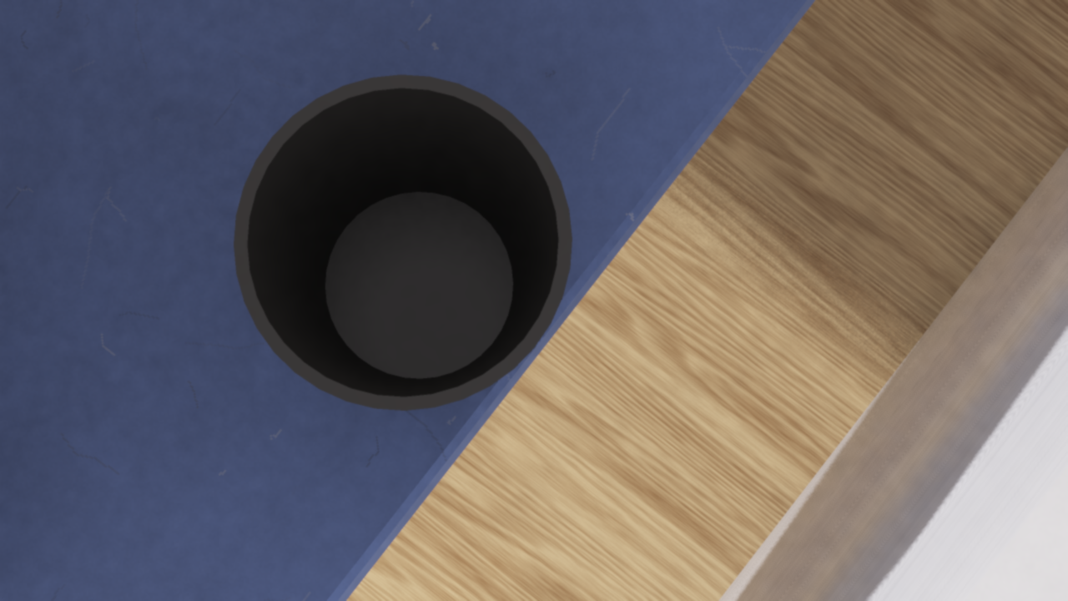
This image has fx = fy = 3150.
the cup at 402,242 range from camera:
0.771 metres.
range pixel 499,599 to the cup at 402,242:
0.612 metres.
d(pixel 479,128, pixel 206,300):
0.103 metres.
lens-to-pixel 259,219 distance:
0.698 metres.
range pixel 454,356 to pixel 259,219:
0.087 metres.
further back: pixel 499,599 or pixel 454,356:
Pixel 499,599.
